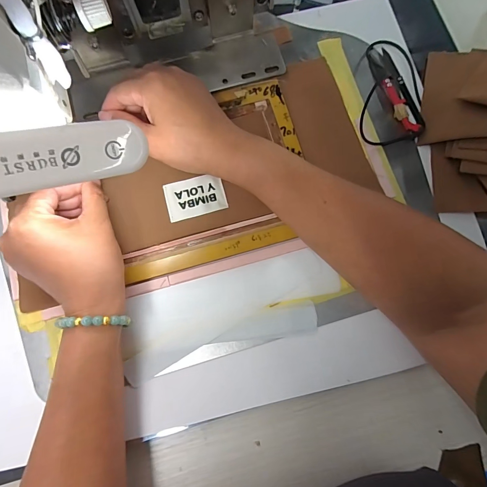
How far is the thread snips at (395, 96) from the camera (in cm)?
32.6
